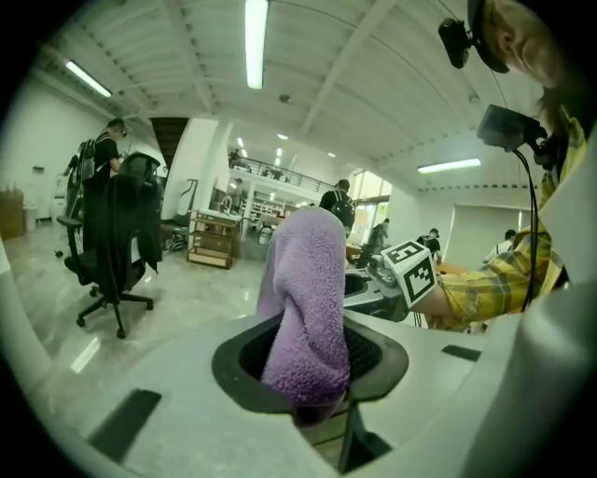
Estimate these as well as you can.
### Please tell me the depth of point (330, 175) as seen from the camera. No need to be exact. Tell me briefly.
The camera sees point (330, 175) at a depth of 17 feet.

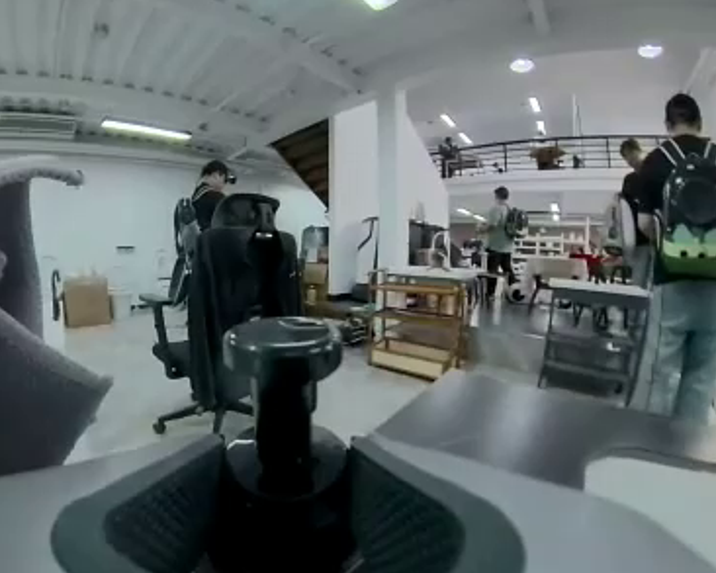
### Please tell me the depth of point (118, 220) as seen from the camera. No need to be exact. Tell me briefly.
The camera sees point (118, 220) at a depth of 11 feet.

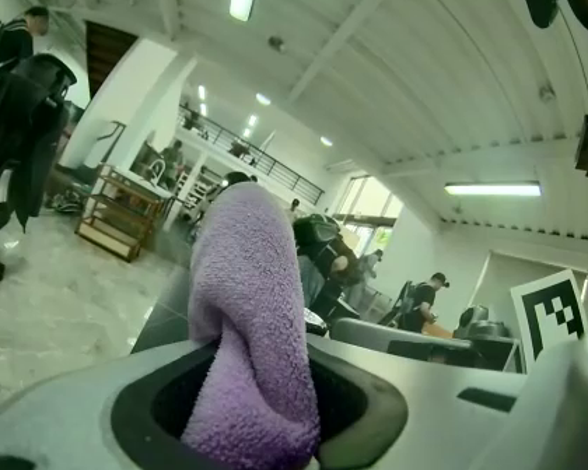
### Please tell me the depth of point (135, 176) as seen from the camera. No need to be exact. Tell me briefly.
The camera sees point (135, 176) at a depth of 7 feet.

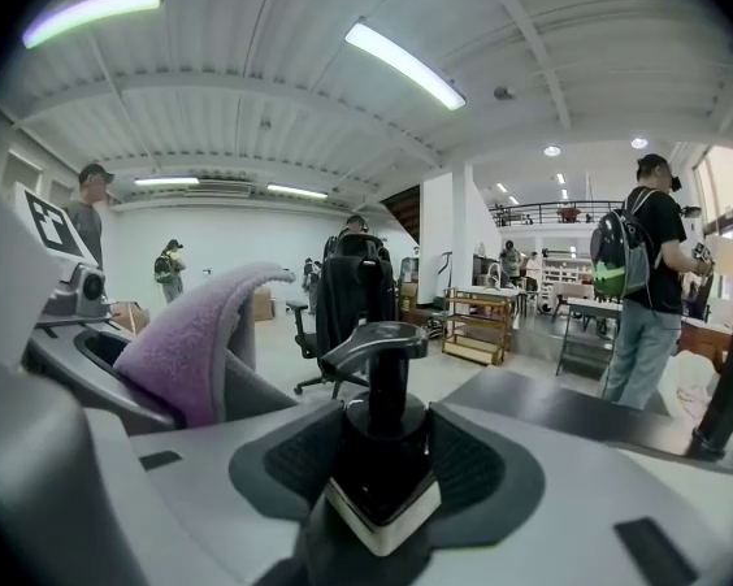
### Please tell me the depth of point (438, 257) as seen from the camera. No need to be exact. Tell me briefly.
The camera sees point (438, 257) at a depth of 11 feet.

